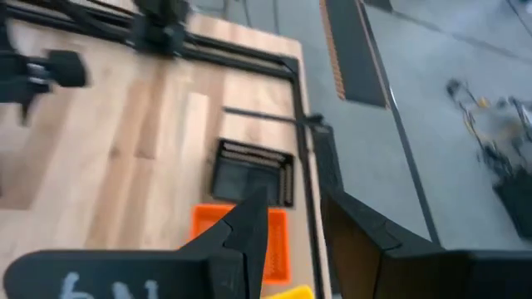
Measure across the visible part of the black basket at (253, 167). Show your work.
Actual size ≈ 15.6 cm
Edges: (214, 168), (292, 181)
Size in pixels = √((292 − 214)² + (181 − 168)²) = 79 px
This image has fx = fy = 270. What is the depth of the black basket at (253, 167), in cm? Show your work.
Depth = focal length × actual size ÷ size in pixels = 270 × 15.6 ÷ 79 = 53.3 cm
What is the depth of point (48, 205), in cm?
44.3
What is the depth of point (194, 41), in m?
0.71
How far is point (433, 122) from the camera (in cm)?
241.2
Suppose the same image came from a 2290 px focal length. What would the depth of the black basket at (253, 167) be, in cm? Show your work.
Depth = focal length × actual size ÷ size in pixels = 2290 × 15.6 ÷ 79 = 452.2 cm
